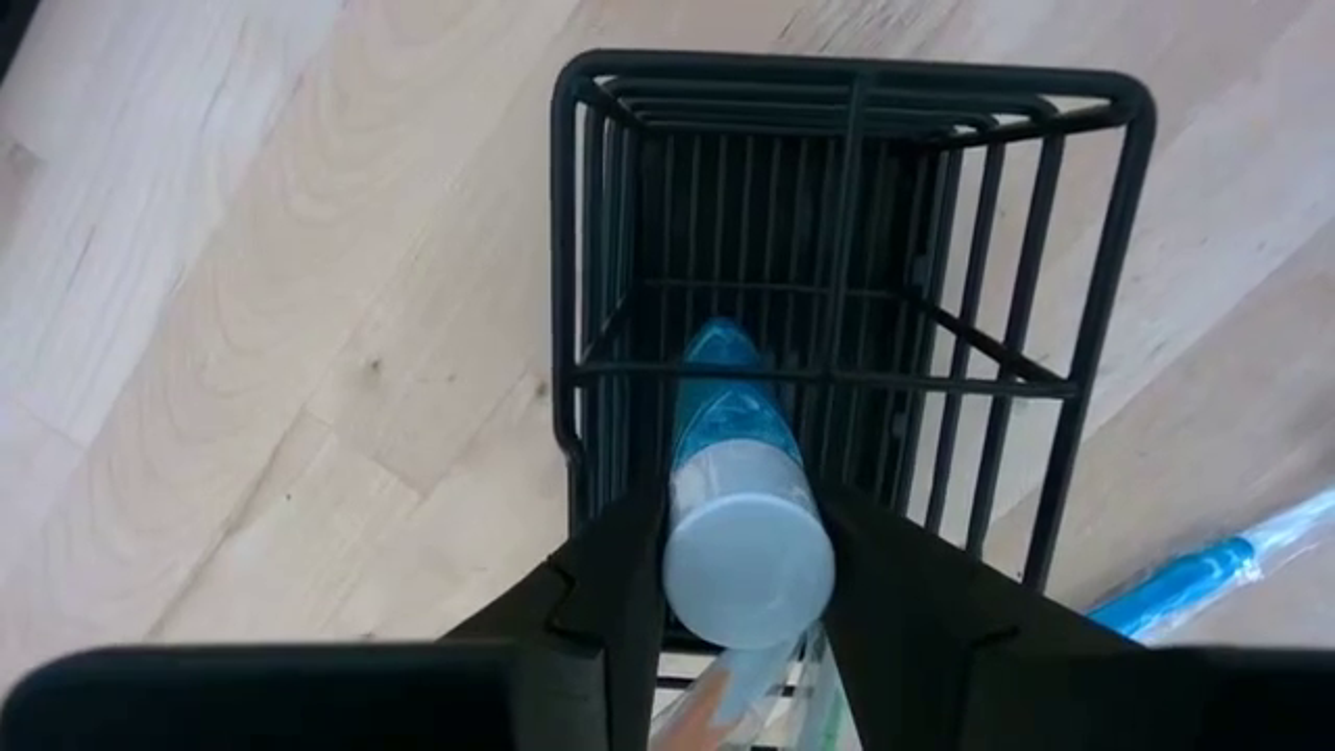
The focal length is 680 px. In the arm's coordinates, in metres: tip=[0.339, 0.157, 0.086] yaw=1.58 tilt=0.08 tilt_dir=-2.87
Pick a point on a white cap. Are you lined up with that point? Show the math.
White cap: at (749, 566)
Spot straight below the gripper: (735, 500)
Gap right in the picture ≈ 0.000 m
Gap up in the picture ≈ 0.003 m
Picture right, in the arm's axes = (cos(yaw), sin(yaw)) = (cos(1.58), sin(1.58)) = (-0.009, 1.000)
Picture up, in the arm's axes = (-sin(yaw), cos(yaw)) = (-1.000, -0.009)
Move = gap right × picture right + gap up × picture up = 0.000 × (-0.009, 1.000) + 0.003 × (-1.000, -0.009) = (-0.003, 0.000) m
Goal = tip + move = (0.339, 0.157) + (-0.003, 0.000) = (0.336, 0.157) m
Distance to move = √((-0.003)² + 0.000²) = 0.003 m
Lined up (within 0.02 m)? 0.003 < 0.02, so yes
